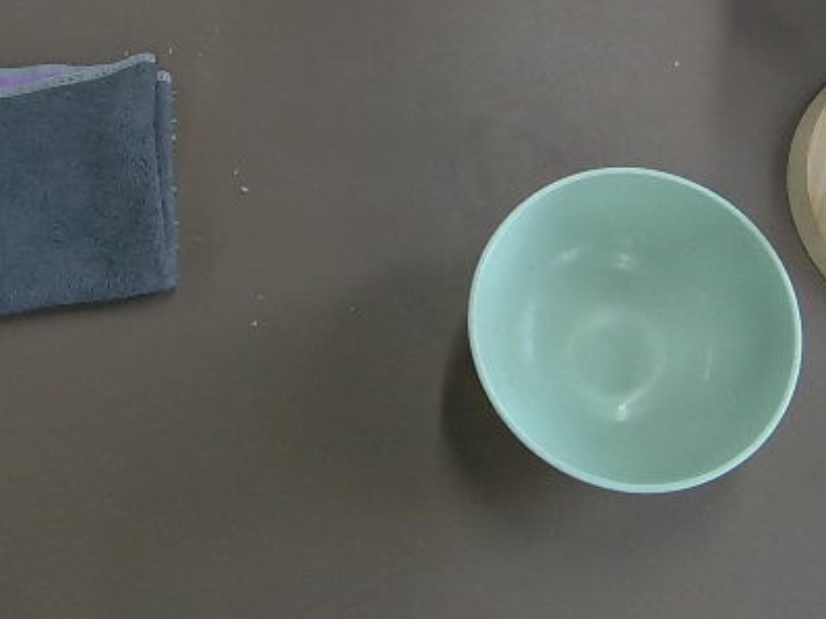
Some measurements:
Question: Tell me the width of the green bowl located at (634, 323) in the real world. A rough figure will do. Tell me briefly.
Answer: Looks like 132 millimetres.

